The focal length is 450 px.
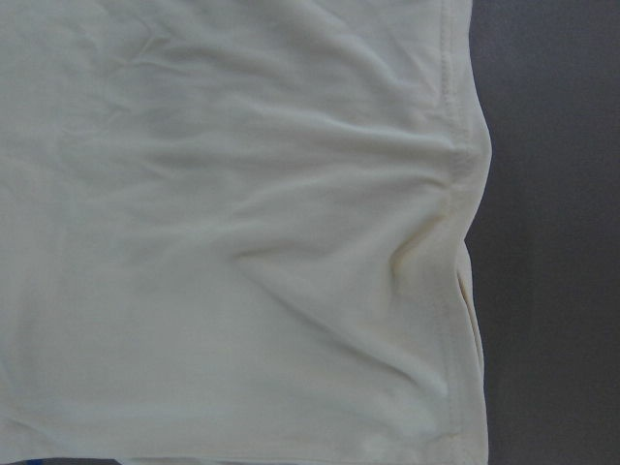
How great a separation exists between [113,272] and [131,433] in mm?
92

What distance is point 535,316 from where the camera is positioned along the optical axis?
0.804ft

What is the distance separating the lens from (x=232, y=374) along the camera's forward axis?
0.828 ft

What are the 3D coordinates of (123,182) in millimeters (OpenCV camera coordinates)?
(-109, -28, 261)

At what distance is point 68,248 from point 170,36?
0.136 metres

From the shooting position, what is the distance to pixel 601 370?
24.1 cm

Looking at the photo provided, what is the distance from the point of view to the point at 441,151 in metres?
0.243

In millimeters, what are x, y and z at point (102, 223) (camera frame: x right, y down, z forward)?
(-121, -5, 260)

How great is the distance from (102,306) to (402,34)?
0.229 metres

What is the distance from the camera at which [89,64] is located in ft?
0.867

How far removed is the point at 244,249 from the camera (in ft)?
0.835

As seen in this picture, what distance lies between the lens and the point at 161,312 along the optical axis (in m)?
0.256

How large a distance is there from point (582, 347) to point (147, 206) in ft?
0.833

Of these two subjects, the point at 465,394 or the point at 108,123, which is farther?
the point at 108,123

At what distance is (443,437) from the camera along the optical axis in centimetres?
24.1

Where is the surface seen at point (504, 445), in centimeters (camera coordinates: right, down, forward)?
(10.6, 11.8, 24.6)

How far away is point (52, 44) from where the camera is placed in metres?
0.265

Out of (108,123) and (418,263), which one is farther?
(108,123)

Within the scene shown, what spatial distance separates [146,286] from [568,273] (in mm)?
235
